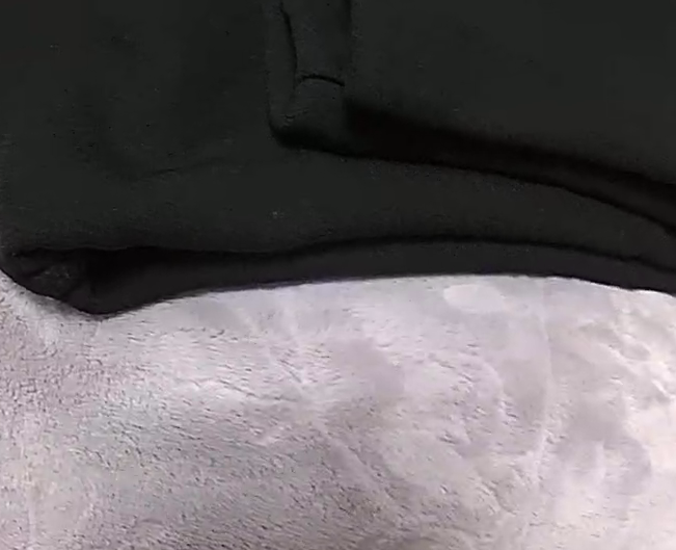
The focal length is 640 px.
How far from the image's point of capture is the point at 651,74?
0.252 metres

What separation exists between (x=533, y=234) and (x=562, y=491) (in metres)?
0.098

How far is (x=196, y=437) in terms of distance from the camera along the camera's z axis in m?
0.213

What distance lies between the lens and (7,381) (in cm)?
20.4

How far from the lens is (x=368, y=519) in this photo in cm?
21.8

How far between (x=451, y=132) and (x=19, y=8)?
0.566 ft

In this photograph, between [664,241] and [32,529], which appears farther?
[664,241]

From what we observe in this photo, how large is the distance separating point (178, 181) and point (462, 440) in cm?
13.6

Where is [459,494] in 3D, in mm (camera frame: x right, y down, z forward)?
(48, 77, 225)

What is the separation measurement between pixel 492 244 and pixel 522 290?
0.86 inches

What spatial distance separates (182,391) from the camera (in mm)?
214

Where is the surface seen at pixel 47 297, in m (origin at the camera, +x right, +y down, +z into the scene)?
(-0.104, 0.006, 0.213)

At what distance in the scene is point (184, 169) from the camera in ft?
0.700

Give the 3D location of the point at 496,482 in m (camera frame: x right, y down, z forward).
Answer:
(0.063, 0.074, 0.229)

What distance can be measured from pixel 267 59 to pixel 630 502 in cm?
22.5

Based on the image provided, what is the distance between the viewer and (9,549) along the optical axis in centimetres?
19.3

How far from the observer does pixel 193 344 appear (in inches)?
8.55

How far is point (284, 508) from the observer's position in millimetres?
213

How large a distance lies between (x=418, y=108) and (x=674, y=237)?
139 mm
